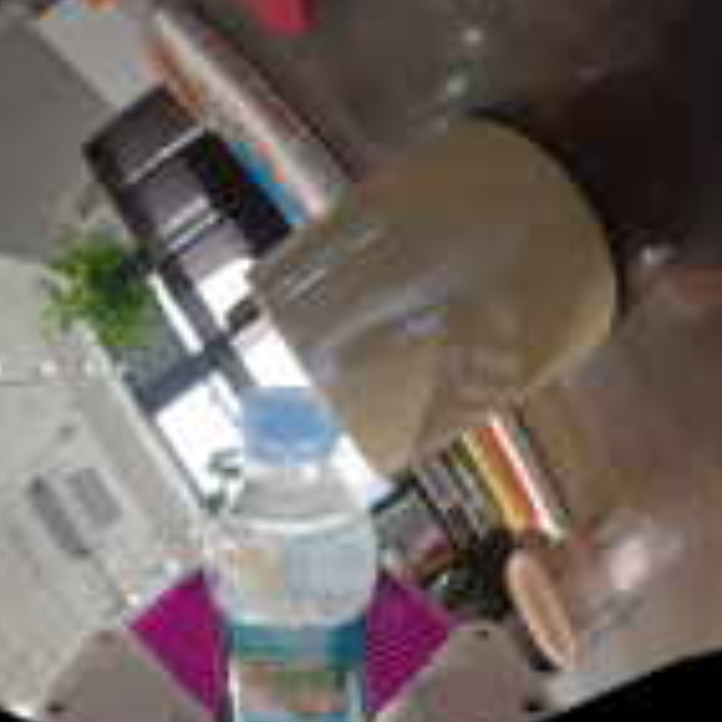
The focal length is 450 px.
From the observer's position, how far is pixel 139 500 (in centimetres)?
529.8

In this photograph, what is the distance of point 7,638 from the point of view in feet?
6.458

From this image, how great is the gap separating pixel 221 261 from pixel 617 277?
5.850 feet

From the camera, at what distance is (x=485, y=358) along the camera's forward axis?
0.131 metres

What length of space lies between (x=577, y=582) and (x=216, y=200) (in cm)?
154.3

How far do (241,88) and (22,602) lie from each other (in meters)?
4.092

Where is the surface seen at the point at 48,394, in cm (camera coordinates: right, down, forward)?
(-395.7, 38.3, 466.0)

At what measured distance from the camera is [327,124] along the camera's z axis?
278 millimetres

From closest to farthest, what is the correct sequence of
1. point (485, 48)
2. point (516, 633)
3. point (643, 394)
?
1. point (485, 48)
2. point (643, 394)
3. point (516, 633)

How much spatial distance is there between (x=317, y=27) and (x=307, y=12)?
0.035 ft

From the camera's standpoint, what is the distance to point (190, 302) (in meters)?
1.591

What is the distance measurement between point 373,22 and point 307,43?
0.265 feet

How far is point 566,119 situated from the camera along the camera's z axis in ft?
0.333

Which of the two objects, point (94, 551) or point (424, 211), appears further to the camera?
point (94, 551)

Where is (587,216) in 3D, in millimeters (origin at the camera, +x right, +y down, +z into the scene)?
(71, -44, 117)

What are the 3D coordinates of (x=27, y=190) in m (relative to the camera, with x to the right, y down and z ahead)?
(-3.104, -1.737, 3.154)

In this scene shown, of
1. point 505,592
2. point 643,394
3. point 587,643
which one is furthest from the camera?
point 505,592

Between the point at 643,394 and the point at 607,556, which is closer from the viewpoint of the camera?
the point at 643,394

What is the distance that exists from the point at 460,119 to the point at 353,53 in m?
0.070

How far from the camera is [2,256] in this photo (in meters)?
3.638

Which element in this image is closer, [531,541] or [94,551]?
[531,541]

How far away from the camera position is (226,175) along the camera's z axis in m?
1.476

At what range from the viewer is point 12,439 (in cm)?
357.3
